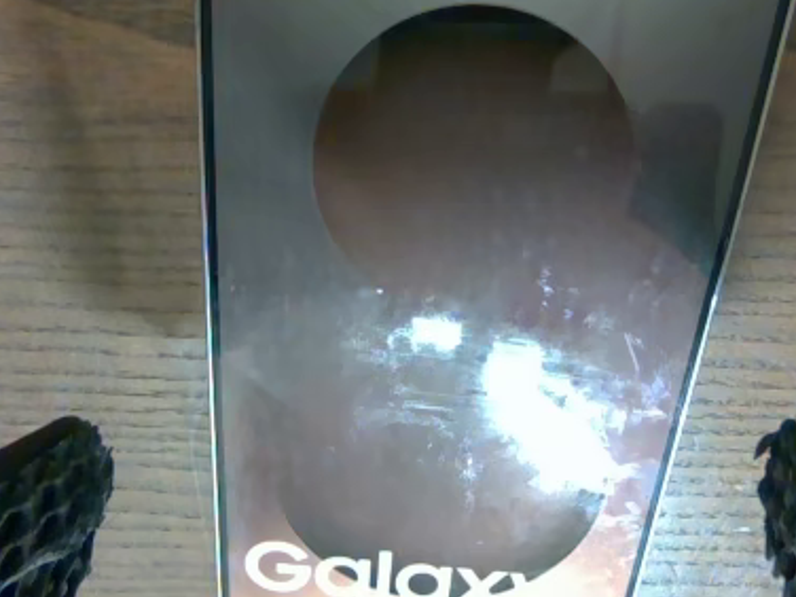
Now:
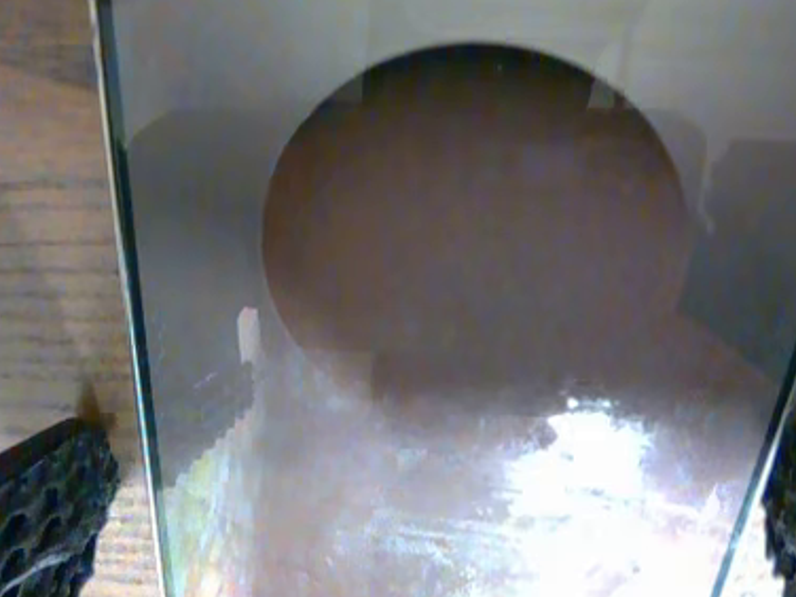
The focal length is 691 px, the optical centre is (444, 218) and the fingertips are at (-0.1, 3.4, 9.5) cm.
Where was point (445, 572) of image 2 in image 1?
[447, 443]
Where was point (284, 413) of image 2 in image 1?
[322, 303]
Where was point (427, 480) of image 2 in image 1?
[434, 361]
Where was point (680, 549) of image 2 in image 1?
[635, 417]
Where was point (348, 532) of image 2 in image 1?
[368, 407]
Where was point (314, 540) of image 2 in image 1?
[340, 416]
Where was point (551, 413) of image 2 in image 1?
[532, 303]
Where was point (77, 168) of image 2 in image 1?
[165, 107]
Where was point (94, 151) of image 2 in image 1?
[180, 95]
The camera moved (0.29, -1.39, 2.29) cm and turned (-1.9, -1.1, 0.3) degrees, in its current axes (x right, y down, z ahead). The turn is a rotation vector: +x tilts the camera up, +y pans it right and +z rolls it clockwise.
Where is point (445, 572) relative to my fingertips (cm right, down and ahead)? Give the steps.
Match in image 1: (447, 443)
Lens distortion: small
Corrected for the turn = (447, 443) rotated by (1.9, 1.1, -0.3) degrees = (461, 418)
Disparity in y = 418 - 572 = -154 px
Pixels from centre = 418 - 218 = 200 px
Depth = (focal length × move down - pixels from centre × move ahead) / disparity = (691 × (-1.39) - 200 × 2.29) / (-154) = (-960.49 - 458) / (-154) = -1418.49 / (-154) = 9.2 cm
Right of the camera = (x - centre x) × depth / focal length = (445 - 444) × 9.2 / 691 = 0.0 cm
Down from the camera = (y - centre y) × depth / focal length = (572 - 218) × 9.2 / 691 = 4.7 cm
Offset = (right, down, depth) - fingertips = (0.0, 4.7, 9.2) - (-0.1, 3.4, 9.5) = (0.1, 1.3, -0.3) cm
Between the fingers? maybe
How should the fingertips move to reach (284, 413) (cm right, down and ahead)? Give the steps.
Match in image 1: (322, 303)
Lens distortion: small
Corrected for the turn = (322, 303) rotated by (1.9, 1.1, -0.3) degrees = (336, 280)
Disparity in y = 280 - 413 = -133 px
Pixels from centre = 280 - 218 = 62 px
Depth = (focal length × move down - pixels from centre × move ahead) / disparity = (691 × (-1.39) - 62 × 2.29) / (-133) = (-960.49 - 141.98) / (-133) = -1102.47 / (-133) = 8.3 cm
Right of the camera = (x - centre x) × depth / focal length = (284 - 444) × 8.3 / 691 = -1.9 cm
Down from the camera = (y - centre y) × depth / focal length = (413 - 218) × 8.3 / 691 = 2.3 cm
Offset = (right, down, depth) - fingertips = (-1.9, 2.3, 8.3) - (-0.1, 3.4, 9.5) = (-1.8, -1.1, -1.2) cm
Between the fingers? maybe
